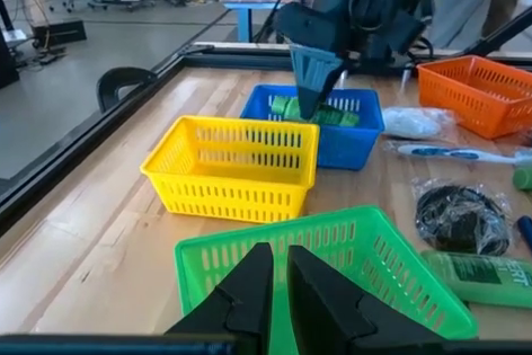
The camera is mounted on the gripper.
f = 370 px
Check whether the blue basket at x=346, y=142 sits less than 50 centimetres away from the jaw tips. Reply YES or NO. YES
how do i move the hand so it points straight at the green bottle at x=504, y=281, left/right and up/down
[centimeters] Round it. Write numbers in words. Right: eighteen centimetres, down: nine centimetres
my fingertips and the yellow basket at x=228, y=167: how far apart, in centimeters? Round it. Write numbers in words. Thirty-three centimetres
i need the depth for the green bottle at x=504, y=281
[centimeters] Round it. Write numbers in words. Twenty-six centimetres
